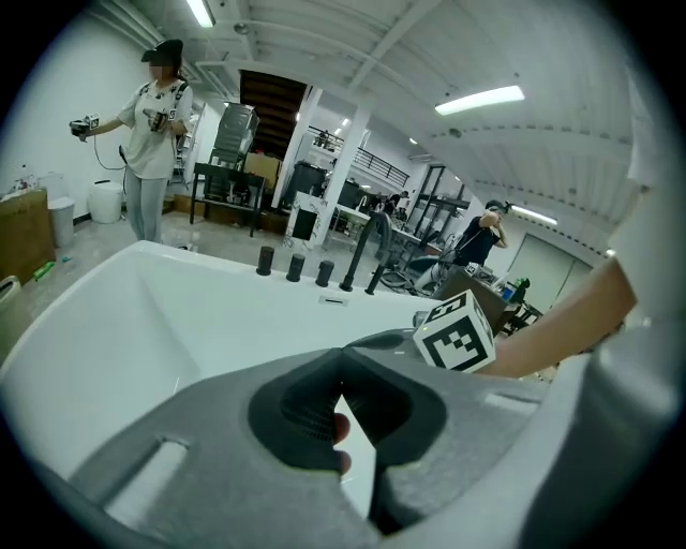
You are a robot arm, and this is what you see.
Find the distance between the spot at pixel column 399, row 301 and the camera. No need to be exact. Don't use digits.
sixty-eight centimetres
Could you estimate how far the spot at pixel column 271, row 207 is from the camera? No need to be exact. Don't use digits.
two hundred sixty-seven centimetres
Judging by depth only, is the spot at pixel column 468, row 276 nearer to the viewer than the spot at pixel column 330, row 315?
nope
